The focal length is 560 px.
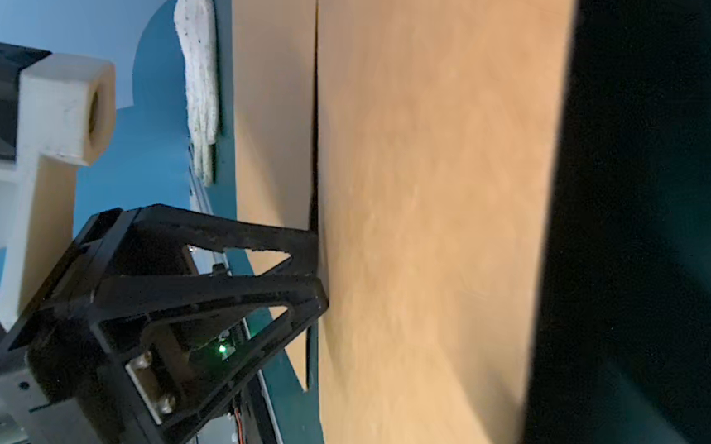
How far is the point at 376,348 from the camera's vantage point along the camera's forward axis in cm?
18.8

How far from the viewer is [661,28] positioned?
0.289 ft

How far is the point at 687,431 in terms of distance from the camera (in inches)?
3.81

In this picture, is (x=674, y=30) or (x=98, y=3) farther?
(x=98, y=3)

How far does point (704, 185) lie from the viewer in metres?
0.086

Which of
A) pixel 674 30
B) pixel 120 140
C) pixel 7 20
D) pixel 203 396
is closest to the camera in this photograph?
pixel 674 30

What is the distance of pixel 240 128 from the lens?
0.410 m

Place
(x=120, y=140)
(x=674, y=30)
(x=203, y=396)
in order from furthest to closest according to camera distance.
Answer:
1. (x=120, y=140)
2. (x=203, y=396)
3. (x=674, y=30)

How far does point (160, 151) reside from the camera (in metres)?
0.727

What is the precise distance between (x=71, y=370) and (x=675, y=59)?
197mm

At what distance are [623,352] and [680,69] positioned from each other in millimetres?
52

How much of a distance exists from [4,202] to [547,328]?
183 mm

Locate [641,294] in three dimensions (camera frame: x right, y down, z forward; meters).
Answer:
(0.054, 0.013, 0.102)

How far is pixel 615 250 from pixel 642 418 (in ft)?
0.101

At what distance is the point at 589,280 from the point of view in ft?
0.370

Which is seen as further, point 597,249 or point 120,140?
point 120,140

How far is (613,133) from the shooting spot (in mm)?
101

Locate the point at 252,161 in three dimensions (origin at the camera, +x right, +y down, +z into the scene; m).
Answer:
(-0.067, -0.040, 0.385)

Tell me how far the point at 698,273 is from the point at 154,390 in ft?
0.602

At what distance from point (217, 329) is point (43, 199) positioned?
2.87 inches

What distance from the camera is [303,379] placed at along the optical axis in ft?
1.074

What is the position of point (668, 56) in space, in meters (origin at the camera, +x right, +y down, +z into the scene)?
(0.053, -0.026, 0.088)
